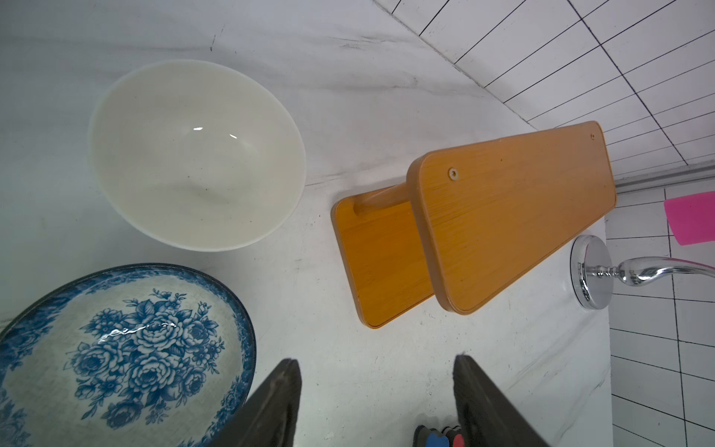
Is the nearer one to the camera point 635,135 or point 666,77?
point 666,77

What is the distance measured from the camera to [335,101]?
0.28m

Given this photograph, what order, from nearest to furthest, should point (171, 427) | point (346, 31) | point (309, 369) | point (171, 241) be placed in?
point (171, 241), point (171, 427), point (309, 369), point (346, 31)

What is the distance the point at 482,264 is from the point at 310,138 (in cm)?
20.2

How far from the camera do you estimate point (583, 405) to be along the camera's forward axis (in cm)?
48.0

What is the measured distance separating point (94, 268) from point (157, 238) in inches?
3.09

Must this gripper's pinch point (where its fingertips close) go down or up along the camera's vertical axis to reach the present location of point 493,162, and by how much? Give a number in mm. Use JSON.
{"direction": "up", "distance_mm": 92}

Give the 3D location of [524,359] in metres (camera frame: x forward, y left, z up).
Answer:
(0.403, -0.248, -0.202)

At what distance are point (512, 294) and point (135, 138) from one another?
0.48m

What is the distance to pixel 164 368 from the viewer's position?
0.591 feet

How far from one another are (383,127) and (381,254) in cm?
14.9

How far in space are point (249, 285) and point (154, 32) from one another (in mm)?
211

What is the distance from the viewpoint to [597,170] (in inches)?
10.54

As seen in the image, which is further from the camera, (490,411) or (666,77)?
(666,77)

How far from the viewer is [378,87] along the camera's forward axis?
317 millimetres

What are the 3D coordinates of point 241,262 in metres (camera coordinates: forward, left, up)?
(0.219, 0.112, -0.031)

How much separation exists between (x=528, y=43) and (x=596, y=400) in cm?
64.2

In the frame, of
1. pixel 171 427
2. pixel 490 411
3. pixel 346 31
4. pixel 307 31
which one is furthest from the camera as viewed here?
pixel 346 31

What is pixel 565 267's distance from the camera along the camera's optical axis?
1.630 feet

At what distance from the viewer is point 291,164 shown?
7.78 inches

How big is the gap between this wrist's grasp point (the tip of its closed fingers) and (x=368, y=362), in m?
0.20

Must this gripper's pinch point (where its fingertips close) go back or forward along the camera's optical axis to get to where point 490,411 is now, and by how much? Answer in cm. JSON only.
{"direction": "back", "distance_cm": 3.2}

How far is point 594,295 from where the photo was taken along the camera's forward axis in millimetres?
501

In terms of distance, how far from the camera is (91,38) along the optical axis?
186 mm

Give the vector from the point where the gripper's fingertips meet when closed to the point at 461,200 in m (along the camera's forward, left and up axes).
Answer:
(0.064, -0.058, 0.065)

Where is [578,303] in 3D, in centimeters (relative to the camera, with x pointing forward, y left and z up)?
(51.0, -42.4, -14.9)
